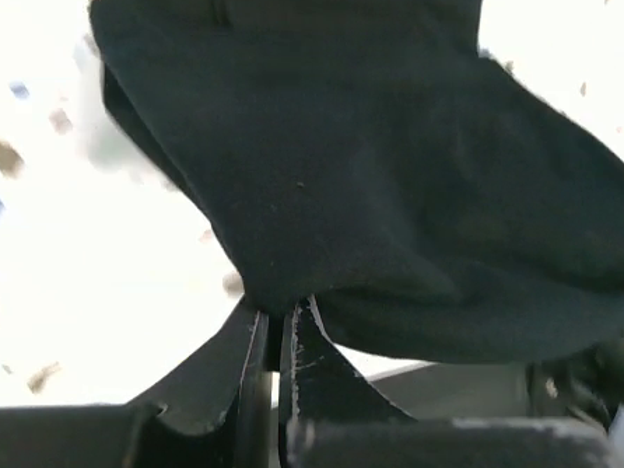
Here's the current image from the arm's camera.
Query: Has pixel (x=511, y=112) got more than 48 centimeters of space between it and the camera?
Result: No.
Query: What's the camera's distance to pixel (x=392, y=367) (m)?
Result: Approx. 0.388 meters.
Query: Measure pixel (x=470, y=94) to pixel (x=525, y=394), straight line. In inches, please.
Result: Approx. 10.9 inches.
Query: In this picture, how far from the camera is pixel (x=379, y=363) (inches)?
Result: Approx. 15.0 inches.
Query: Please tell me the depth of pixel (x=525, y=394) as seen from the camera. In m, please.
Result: Approx. 0.460 meters.
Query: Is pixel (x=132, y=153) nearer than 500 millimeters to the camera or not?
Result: Yes.
